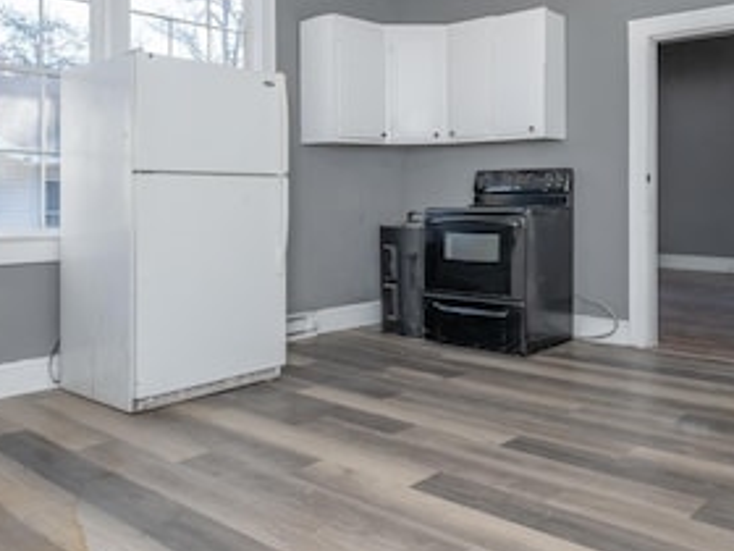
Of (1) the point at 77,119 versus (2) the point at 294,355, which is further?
(2) the point at 294,355

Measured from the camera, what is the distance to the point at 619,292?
12.3 feet

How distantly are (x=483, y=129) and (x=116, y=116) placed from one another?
211 centimetres

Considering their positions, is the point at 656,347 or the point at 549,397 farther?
the point at 656,347

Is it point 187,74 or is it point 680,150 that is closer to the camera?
point 187,74

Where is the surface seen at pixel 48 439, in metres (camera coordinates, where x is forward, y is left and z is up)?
(2.66, 1.10, -0.55)

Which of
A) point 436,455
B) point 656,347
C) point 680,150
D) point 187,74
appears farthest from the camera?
point 680,150

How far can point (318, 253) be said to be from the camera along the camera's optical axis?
433cm

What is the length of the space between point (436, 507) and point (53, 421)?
5.39ft

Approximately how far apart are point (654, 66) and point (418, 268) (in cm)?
181

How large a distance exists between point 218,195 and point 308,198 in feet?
4.25

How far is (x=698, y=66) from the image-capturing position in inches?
271

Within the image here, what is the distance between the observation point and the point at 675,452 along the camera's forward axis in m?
2.26

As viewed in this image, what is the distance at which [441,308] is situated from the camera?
3957mm

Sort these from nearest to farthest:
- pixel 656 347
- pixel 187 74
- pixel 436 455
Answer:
pixel 436 455 < pixel 187 74 < pixel 656 347

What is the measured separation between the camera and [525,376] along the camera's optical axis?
10.7ft

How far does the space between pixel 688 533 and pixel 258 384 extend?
201 centimetres

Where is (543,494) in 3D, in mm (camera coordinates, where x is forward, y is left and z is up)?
(2016, -522, -616)

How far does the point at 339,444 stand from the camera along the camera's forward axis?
97.6 inches

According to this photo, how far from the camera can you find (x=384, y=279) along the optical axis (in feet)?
14.2

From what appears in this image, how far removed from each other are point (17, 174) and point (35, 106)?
0.32 metres

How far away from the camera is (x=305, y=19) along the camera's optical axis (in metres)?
4.10

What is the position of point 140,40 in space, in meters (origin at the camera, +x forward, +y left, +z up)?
(3.51, 1.14, 1.22)
